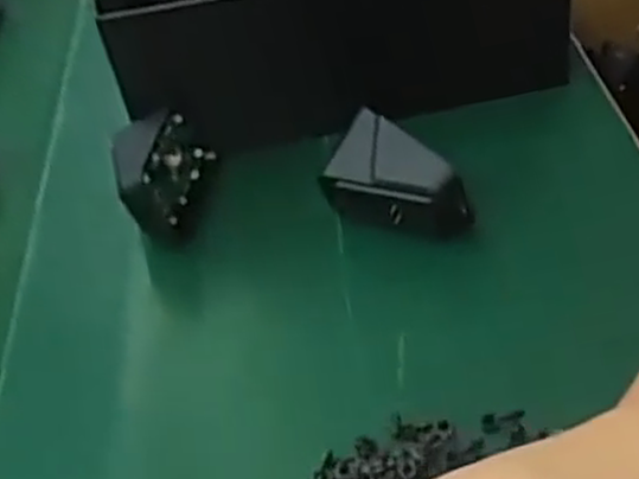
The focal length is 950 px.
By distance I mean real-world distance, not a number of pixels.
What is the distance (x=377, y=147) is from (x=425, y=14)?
90mm

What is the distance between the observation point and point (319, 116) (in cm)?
51.3

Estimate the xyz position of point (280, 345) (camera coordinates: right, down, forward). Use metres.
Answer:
(-0.017, 0.049, 0.447)

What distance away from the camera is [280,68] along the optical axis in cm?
48.6

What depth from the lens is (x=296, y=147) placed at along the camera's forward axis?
49.9 centimetres

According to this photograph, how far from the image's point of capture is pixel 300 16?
461 mm

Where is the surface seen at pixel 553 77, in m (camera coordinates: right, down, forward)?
(0.126, -0.088, 0.503)

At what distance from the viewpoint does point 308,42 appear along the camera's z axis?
474 mm

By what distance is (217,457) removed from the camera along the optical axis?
1.403 ft

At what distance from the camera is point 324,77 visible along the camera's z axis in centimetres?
49.3

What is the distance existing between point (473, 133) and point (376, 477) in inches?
9.00

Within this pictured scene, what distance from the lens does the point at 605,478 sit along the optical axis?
179 mm

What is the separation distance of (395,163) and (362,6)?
0.304ft

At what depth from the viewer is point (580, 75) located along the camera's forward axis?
506 mm

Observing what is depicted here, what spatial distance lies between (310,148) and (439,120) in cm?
7.0

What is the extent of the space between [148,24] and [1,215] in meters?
0.144

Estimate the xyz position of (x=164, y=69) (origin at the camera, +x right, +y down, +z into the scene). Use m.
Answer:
(-0.073, -0.082, 0.477)

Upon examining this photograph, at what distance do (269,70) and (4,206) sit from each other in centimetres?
16.5
